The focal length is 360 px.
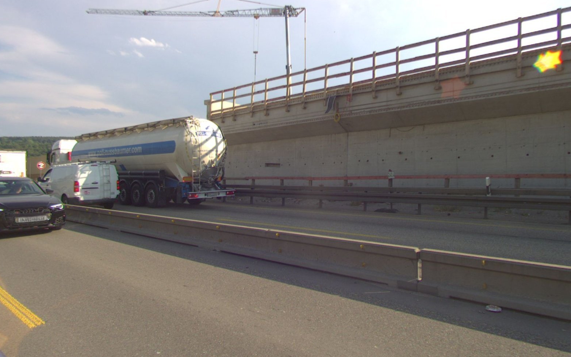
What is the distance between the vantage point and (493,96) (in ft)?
43.4

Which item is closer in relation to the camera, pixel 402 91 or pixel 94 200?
pixel 94 200

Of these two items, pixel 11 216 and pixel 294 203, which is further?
pixel 294 203

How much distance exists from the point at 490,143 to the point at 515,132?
883mm

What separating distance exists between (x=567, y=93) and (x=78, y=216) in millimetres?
16133

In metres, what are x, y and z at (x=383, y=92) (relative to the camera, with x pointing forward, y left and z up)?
(15.90, -4.29, 3.65)

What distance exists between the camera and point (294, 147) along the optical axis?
20.6 meters

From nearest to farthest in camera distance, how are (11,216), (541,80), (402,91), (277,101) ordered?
1. (11,216)
2. (541,80)
3. (402,91)
4. (277,101)

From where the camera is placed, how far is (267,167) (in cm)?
2230

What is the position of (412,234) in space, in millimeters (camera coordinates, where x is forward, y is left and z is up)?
(8495, -2930, -1243)

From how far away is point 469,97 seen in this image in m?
13.7

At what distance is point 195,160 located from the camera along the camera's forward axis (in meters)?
14.4

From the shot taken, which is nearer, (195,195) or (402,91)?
(195,195)

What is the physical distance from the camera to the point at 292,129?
19588 millimetres

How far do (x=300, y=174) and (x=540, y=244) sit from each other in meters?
13.9

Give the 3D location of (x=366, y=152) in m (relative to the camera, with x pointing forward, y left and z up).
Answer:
(17.70, -3.89, 1.24)

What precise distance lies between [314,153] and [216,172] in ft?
22.0

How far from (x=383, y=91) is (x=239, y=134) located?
952 centimetres

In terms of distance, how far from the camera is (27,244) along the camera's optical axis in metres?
7.67

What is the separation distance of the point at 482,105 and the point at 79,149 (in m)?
20.7

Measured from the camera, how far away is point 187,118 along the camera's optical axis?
1426 cm

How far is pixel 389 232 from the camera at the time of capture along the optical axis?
8.90 m

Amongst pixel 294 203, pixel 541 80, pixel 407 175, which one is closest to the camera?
pixel 541 80
